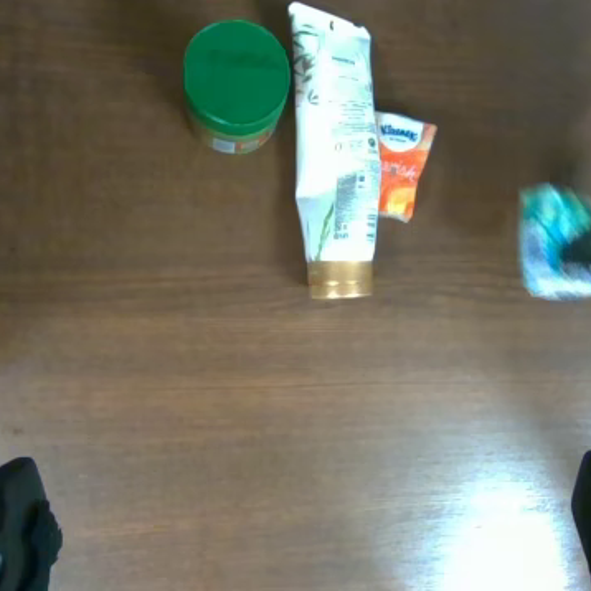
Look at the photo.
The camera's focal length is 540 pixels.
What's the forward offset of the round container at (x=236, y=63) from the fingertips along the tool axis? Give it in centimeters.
28.6

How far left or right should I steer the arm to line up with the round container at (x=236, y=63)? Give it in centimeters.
left by 4.7

